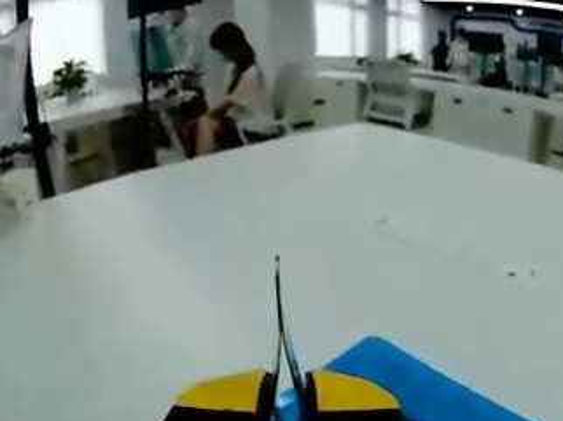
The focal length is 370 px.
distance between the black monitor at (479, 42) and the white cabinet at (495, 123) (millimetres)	3215
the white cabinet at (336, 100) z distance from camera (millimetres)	3355
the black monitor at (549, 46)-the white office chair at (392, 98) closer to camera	white office chair
